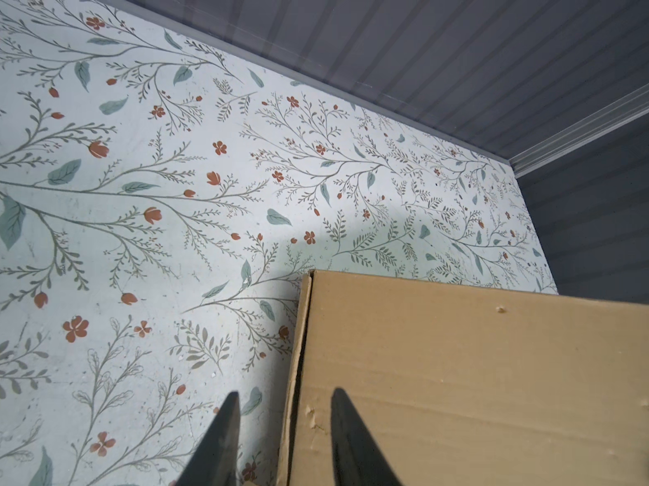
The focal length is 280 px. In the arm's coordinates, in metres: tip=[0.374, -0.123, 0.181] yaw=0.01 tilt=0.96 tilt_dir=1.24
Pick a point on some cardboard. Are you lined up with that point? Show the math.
Cardboard: at (511, 392)
Where the gripper would land, going straight down: (196, 391)
Gap right in the image ~ 0.223 m
Gap up in the image ~ -0.002 m
Image right, in the arm's axes = (cos(yaw), sin(yaw)) = (cos(0.01), sin(0.01)) = (1.000, 0.010)
Image up, in the arm's axes = (-sin(yaw), cos(yaw)) = (-0.010, 1.000)
Move = gap right * image right + gap up * image up = 0.223 * (1.000, 0.010) + (-0.002) * (-0.010, 1.000) = (0.223, 0.000) m
Target = tip + move = (0.374, -0.123) + (0.223, 0.000) = (0.597, -0.123) m
Distance to move = sqrt(0.223**2 + 0.000**2) = 0.223 m
Lined up (within 0.02 m)? 0.223 >= 0.02, so no
